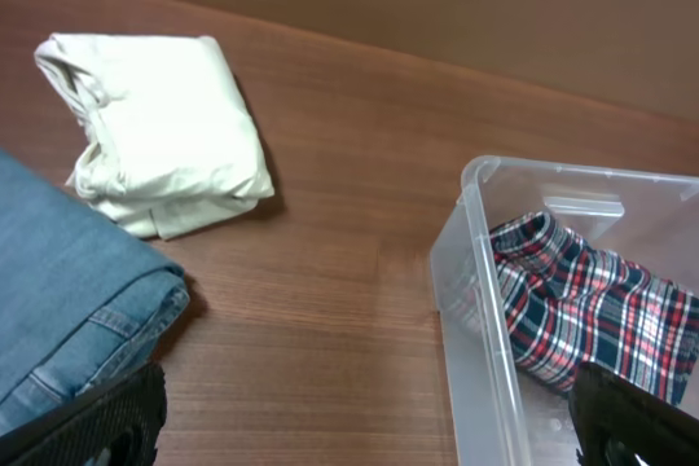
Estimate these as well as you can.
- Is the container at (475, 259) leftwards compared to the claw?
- No
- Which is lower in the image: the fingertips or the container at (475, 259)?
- The fingertips
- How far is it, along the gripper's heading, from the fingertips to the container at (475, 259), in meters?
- 0.189 meters
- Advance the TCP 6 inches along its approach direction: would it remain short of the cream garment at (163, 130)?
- Yes
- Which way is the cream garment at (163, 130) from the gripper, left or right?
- Left
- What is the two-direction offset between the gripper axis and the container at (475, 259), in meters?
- 0.074 meters to the right / 0.075 meters down
